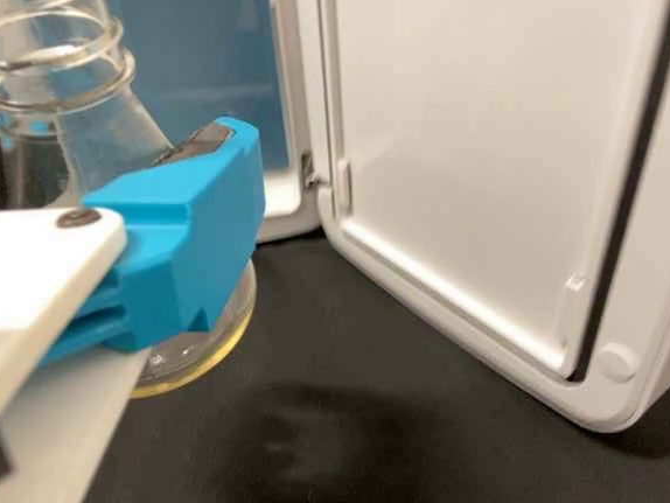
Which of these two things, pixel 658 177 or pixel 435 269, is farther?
pixel 435 269

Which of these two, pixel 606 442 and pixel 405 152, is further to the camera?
pixel 405 152

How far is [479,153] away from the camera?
255mm

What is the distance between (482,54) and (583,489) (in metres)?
0.209

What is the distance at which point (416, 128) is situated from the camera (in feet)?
0.947

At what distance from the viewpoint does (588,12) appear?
0.185 meters

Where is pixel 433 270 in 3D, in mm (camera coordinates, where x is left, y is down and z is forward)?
(-63, 12, 324)

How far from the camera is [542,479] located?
249 millimetres

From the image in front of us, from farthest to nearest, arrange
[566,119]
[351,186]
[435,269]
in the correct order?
[351,186] > [435,269] > [566,119]

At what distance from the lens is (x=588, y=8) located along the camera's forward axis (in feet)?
0.606

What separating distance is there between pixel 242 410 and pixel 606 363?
193mm

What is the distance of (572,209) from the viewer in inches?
8.72

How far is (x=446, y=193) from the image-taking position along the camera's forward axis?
28.7 centimetres

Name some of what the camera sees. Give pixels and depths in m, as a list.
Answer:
- open door (497, 160): 0.247 m

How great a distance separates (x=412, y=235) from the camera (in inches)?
12.96

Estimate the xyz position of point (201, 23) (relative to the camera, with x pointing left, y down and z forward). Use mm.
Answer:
(134, -229, 514)

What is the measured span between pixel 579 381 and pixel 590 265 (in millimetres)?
65

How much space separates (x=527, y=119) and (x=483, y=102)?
0.083 feet
